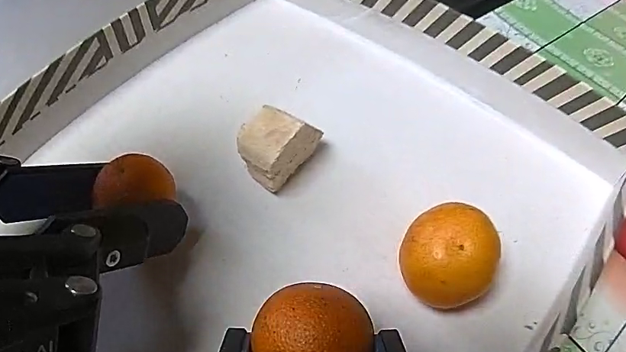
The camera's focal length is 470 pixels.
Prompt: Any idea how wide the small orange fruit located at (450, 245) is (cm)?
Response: 3.2 cm

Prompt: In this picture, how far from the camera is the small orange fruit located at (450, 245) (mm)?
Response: 135 mm

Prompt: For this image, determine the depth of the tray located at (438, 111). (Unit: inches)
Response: 7.9 in

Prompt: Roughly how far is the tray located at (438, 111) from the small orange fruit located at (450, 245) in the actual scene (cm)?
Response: 8.8 cm

